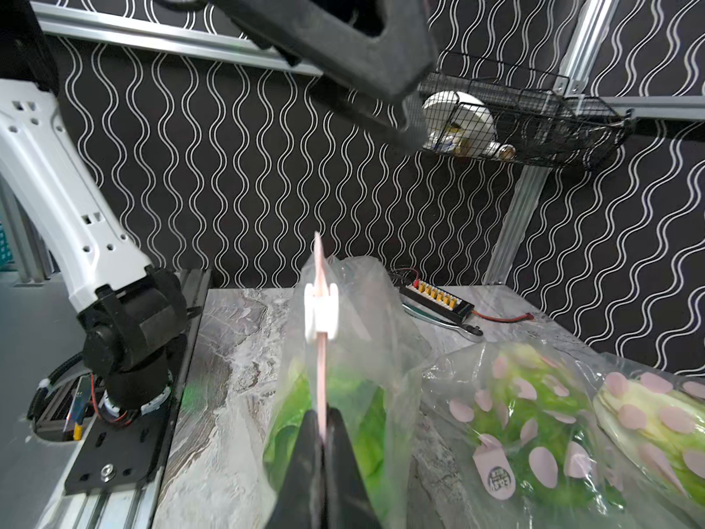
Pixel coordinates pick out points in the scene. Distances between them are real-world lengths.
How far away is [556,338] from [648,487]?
26.7cm

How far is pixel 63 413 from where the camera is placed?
0.968 ft

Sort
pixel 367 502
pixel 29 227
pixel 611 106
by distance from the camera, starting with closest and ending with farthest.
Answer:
pixel 367 502 → pixel 29 227 → pixel 611 106

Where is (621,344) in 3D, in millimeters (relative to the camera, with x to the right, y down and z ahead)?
(492, 138, 602)

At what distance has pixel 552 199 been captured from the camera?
716 millimetres

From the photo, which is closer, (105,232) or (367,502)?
(367,502)

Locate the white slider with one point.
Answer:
(319, 314)

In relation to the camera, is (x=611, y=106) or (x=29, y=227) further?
(x=611, y=106)

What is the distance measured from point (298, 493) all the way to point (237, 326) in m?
0.460

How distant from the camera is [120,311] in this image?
25.2cm

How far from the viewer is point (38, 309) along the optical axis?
0.423 metres

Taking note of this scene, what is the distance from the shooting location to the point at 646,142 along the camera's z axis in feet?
1.862

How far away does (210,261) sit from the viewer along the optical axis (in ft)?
1.970

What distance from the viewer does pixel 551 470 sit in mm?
267

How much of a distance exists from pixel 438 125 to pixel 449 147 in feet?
0.123

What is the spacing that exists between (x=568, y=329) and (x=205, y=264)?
0.788 metres

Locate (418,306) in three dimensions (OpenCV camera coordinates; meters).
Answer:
(0.131, 0.080, 0.629)

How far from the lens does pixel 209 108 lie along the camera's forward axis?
487mm
